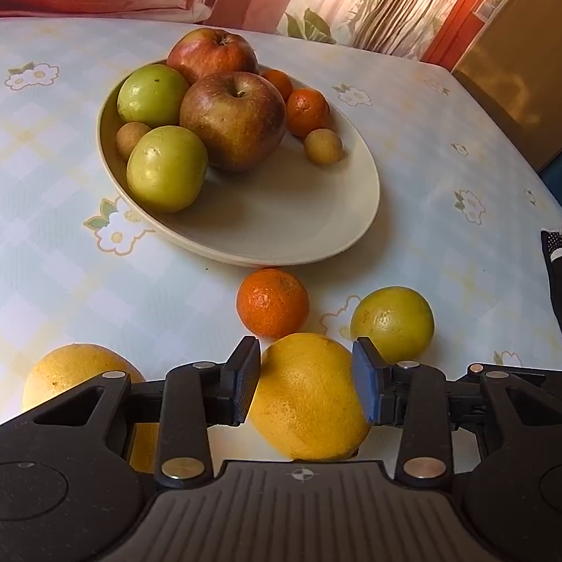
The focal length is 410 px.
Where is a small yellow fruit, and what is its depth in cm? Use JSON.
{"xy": [322, 147], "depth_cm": 29.5}
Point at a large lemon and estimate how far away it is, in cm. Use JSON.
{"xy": [307, 412], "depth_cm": 14.7}
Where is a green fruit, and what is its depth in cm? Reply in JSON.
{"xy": [151, 93], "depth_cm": 22.6}
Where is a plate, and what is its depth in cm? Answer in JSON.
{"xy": [285, 212], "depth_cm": 26.9}
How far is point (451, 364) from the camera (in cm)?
26.0
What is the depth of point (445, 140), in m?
0.439
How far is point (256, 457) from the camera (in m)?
0.178
